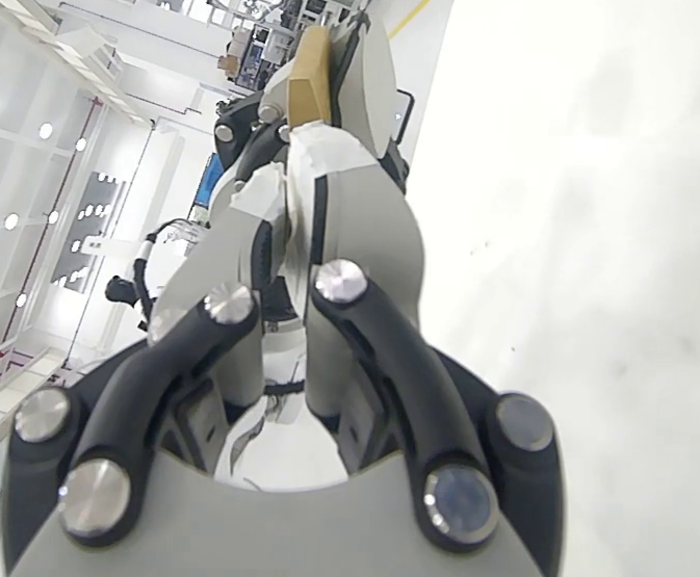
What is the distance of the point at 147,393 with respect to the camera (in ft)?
0.29

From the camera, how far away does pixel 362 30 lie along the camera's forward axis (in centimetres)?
20.7

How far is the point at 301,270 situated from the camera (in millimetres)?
140

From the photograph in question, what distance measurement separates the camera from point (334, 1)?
5631 millimetres

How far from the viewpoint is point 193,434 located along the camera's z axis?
10.0cm

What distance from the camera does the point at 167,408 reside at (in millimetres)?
89
